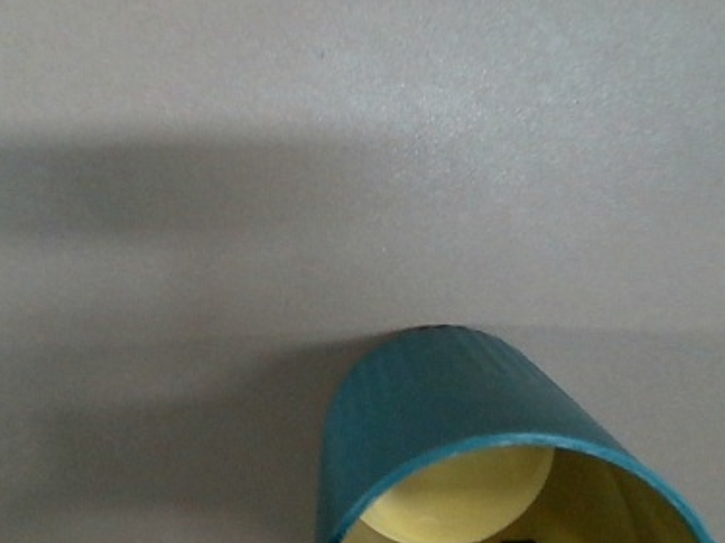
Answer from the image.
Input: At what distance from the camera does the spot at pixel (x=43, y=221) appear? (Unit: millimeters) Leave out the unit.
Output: 215
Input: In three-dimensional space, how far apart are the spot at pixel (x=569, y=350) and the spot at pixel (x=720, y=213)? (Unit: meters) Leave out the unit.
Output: 0.060
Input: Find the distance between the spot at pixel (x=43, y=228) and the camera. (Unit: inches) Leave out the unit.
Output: 8.5
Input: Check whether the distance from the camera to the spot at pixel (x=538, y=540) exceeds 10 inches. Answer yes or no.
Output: No
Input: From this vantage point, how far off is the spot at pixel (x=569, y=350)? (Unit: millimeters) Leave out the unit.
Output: 230
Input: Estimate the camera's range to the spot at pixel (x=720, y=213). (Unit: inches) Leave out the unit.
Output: 8.9
